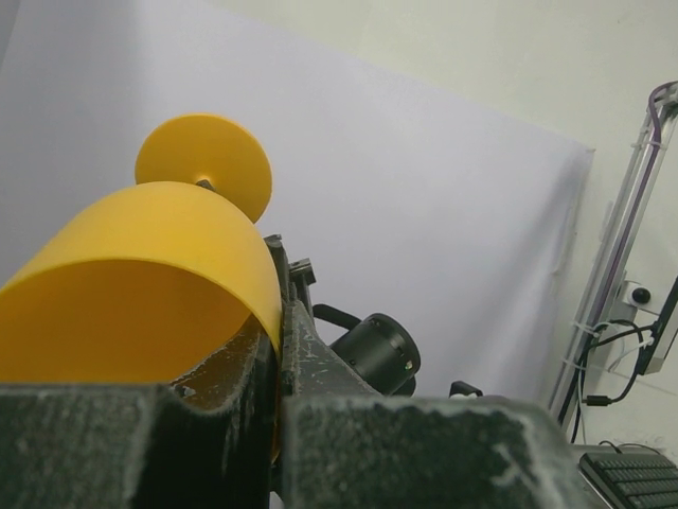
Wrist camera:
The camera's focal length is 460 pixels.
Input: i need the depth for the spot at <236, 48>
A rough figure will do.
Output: about 77 centimeters
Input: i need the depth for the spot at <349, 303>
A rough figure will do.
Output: about 80 centimeters
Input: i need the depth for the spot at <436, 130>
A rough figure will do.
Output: about 83 centimeters
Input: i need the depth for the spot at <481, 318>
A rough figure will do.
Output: about 84 centimeters
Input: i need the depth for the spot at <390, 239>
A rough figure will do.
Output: about 81 centimeters
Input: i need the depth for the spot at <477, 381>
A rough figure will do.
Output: about 84 centimeters
